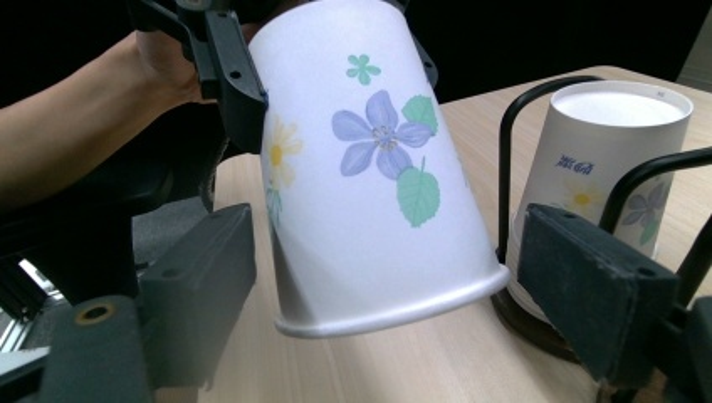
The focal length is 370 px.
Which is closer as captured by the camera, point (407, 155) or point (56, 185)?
point (407, 155)

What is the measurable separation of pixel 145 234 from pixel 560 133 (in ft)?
5.52

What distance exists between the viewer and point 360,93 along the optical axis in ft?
0.33

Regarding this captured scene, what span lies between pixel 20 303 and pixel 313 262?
1.68 metres

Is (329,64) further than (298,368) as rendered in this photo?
No

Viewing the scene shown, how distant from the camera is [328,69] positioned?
0.10m

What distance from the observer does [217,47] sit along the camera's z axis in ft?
0.35

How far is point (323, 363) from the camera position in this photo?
22.6cm

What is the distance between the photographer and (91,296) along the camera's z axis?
15.59 inches

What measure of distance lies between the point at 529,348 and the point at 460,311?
0.04m

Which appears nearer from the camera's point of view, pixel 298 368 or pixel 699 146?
pixel 298 368

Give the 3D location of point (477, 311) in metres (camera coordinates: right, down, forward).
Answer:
(0.081, 0.073, 0.241)

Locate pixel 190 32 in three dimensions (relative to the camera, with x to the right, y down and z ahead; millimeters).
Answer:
(-56, -57, 123)

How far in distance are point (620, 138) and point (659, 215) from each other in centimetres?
5.0

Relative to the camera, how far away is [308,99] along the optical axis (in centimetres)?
10.1

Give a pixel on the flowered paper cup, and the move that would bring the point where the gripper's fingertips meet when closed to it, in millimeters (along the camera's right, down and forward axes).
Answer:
(375, 168), offset (-4, -15, -17)

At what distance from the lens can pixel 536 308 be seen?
8.40 inches

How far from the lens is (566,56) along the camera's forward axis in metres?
0.96
